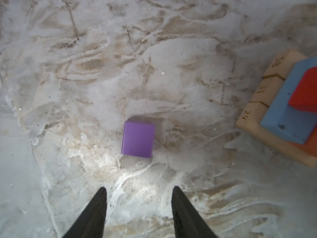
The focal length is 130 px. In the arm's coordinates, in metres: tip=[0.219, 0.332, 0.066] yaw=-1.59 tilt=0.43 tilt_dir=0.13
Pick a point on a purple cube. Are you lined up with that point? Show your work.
Purple cube: at (138, 139)
Going straight down, the gripper lands at: (141, 166)
Error right in the image ≈ -0.003 m
Error up in the image ≈ 0.030 m
Image right, in the arm's axes = (cos(yaw), sin(yaw)) = (cos(-1.59), sin(-1.59)) = (-0.019, -1.000)
Image up, in the arm's axes = (-sin(yaw), cos(yaw)) = (1.000, -0.019)
Move = error right * image right + error up * image up = -0.003 * (-0.019, -1.000) + 0.030 * (1.000, -0.019) = (0.030, 0.002) m
Goal = tip + move = (0.219, 0.332) + (0.030, 0.002) = (0.249, 0.334) m
Length of the move = sqrt(0.030^2 + 0.002^2) = 0.030 m
Lined up (within 0.02 m)? 0.030 >= 0.02, so no
